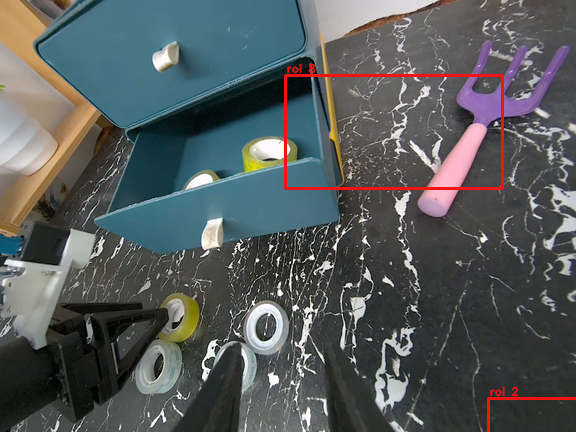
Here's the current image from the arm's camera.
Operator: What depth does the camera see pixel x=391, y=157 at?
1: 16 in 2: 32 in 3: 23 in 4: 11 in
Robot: 4
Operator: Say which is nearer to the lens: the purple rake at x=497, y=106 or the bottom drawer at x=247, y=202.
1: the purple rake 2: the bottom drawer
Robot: 2
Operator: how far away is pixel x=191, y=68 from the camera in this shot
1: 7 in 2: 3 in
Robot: 1
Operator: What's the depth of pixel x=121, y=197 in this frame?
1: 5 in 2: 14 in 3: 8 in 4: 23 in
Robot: 3
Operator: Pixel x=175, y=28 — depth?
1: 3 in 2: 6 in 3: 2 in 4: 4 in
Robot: 2
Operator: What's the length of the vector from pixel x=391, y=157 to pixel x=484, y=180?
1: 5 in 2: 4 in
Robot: 2
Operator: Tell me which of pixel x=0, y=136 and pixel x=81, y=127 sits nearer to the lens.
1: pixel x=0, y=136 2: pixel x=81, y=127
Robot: 1
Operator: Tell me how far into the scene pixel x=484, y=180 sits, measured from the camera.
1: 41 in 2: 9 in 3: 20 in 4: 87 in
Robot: 2
